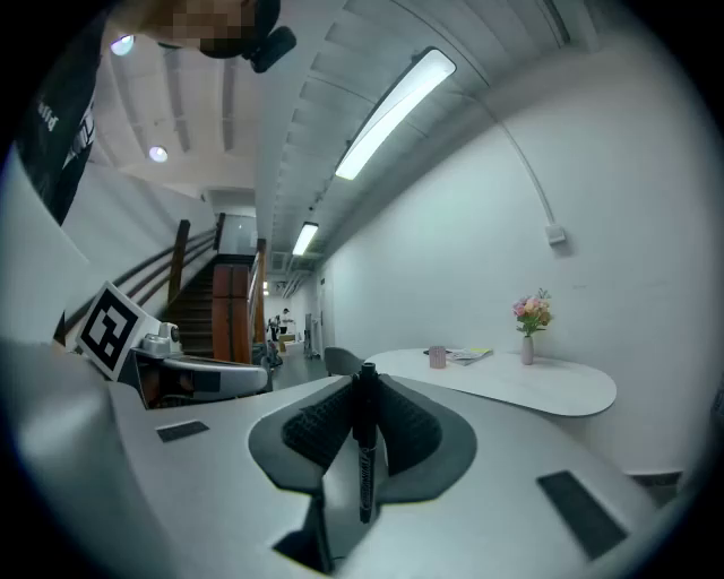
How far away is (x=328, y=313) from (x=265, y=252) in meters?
1.77

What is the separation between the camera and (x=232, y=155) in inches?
103.07

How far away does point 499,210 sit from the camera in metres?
0.85

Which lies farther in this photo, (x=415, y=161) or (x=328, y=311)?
(x=328, y=311)

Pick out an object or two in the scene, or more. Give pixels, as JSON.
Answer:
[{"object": "marker", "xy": [363, 459]}]

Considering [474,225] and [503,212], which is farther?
[474,225]

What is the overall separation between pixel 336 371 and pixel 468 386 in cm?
129.9

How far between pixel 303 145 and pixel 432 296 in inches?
76.30

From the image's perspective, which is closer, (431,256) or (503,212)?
(503,212)

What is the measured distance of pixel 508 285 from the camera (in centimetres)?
82.7

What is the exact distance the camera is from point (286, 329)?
4.87 meters

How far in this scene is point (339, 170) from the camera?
1354mm

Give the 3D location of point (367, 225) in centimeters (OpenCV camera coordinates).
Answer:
(3.1, -90.2, 227.2)

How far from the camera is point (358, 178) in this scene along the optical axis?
1933 millimetres

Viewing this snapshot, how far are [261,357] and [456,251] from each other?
8.209 feet

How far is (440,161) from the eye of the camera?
3.947ft

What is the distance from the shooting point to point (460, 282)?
111.0 cm

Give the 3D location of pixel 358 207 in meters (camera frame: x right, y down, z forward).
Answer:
(-0.106, -1.305, 2.518)
